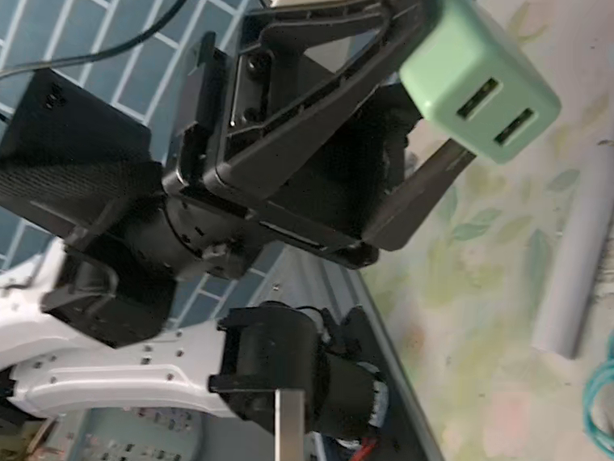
**Question:** From where this photo was taken, how far away is the surface at (545, 41)?
**Answer:** ~48.0 cm

**Question:** How much distance separates the camera from the surface at (175, 356)?
**Answer:** ~42.4 cm

**Question:** Of the surface at (53, 353) and the surface at (149, 413), which is a longer way from the camera?
**Answer:** The surface at (149, 413)

**Question:** From where this photo was taken, how far away is the surface at (151, 365)?
**Answer:** ~42.4 cm

**Question:** Is the surface at (452, 27) at less than 6 cm from the camera?
**Answer:** Nope

**Question:** Could you work out the distance between the surface at (53, 353) and the surface at (545, 41)?
**Answer:** ~49.2 cm

